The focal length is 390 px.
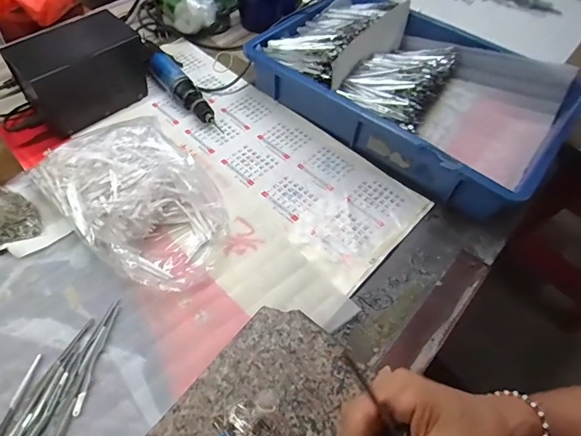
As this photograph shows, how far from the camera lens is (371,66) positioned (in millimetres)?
580

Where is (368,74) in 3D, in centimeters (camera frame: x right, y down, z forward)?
(11.3, -21.1, 56.5)

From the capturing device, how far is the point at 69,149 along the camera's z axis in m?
0.454

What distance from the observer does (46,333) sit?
0.386 meters

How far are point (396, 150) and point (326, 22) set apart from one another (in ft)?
0.938

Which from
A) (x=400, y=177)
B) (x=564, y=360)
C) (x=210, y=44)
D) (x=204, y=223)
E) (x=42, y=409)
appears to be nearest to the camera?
(x=42, y=409)

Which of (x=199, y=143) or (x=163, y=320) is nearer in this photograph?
(x=163, y=320)

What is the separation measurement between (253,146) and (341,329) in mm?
286

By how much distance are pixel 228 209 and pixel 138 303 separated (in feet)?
0.506

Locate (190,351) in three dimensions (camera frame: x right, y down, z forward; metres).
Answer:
(-0.101, 0.134, 0.388)

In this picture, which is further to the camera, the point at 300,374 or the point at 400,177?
the point at 400,177

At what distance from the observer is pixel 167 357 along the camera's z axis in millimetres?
384

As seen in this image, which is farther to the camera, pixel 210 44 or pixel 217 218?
pixel 210 44

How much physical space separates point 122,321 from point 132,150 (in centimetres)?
19.5

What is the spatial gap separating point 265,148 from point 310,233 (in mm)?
157

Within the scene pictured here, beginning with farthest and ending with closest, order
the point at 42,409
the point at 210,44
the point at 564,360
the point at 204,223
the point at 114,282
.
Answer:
the point at 564,360
the point at 210,44
the point at 204,223
the point at 114,282
the point at 42,409

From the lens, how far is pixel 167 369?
37.7cm

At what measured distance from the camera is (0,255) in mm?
429

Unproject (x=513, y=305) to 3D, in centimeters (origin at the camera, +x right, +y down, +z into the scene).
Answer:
(64.7, 25.3, 117.0)

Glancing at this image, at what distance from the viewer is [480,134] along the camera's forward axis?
597 mm

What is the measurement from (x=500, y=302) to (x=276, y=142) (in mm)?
952

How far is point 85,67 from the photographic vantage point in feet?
1.921

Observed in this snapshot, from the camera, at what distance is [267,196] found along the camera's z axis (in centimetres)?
51.1
